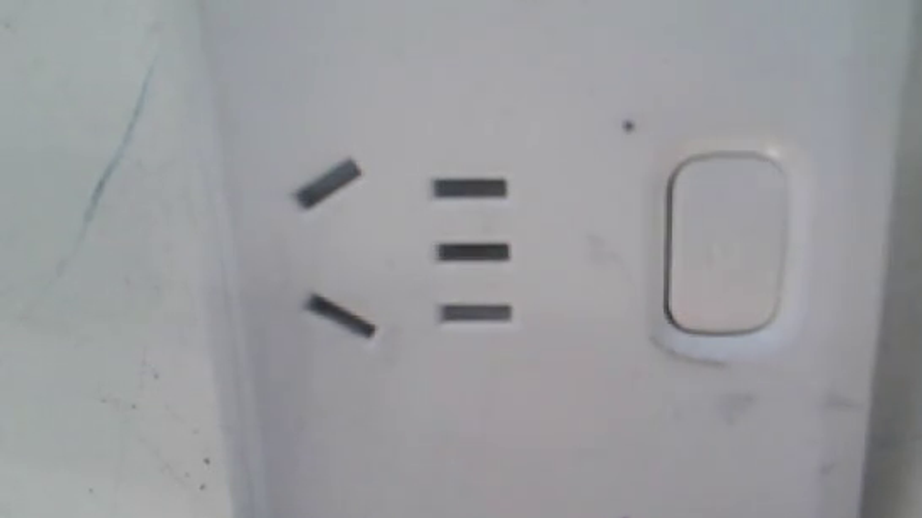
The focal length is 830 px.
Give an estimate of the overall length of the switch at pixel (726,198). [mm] 14 mm
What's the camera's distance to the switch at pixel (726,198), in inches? 2.5 in
